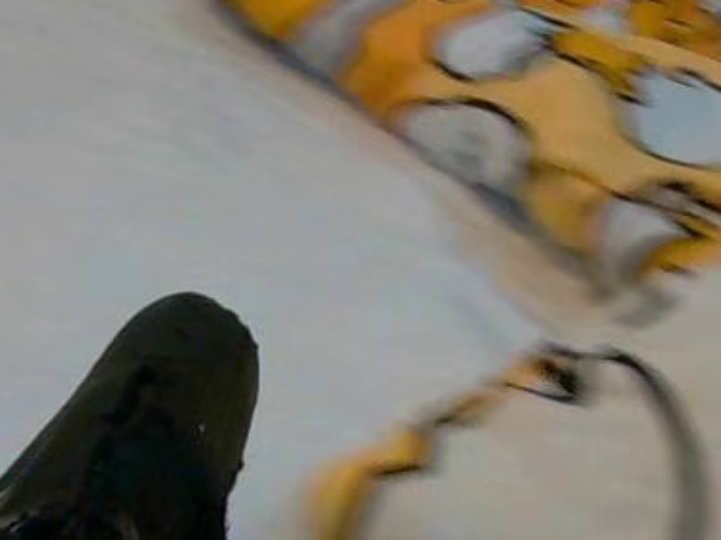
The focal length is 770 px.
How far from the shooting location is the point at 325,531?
0.850 feet

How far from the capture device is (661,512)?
23.2 cm

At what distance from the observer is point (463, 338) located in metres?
0.34

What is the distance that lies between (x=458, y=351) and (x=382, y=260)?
71 mm

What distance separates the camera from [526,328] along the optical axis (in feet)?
1.14

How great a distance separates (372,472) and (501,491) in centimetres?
4.4

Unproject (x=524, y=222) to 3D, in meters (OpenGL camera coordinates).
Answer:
(0.085, 0.024, -0.394)

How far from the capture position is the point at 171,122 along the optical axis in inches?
18.88

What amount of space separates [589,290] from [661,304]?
0.09 meters

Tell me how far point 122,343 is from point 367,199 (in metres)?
0.34

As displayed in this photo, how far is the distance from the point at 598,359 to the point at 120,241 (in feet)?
0.79

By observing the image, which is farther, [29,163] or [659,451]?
[29,163]

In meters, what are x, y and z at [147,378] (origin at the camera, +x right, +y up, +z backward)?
(-0.021, -0.011, -0.080)

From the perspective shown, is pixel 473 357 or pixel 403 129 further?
pixel 403 129

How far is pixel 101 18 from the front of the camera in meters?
0.59

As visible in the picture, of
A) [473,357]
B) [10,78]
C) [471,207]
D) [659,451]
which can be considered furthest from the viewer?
[10,78]

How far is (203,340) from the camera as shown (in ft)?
0.31

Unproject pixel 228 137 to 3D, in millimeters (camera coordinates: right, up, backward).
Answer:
(-77, 78, -469)

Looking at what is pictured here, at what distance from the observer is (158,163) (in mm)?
445

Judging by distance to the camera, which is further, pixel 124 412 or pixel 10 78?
pixel 10 78

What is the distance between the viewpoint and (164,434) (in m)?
0.08

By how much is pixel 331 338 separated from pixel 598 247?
0.420 feet

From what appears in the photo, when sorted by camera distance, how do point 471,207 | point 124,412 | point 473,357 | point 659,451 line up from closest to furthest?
point 124,412, point 659,451, point 473,357, point 471,207
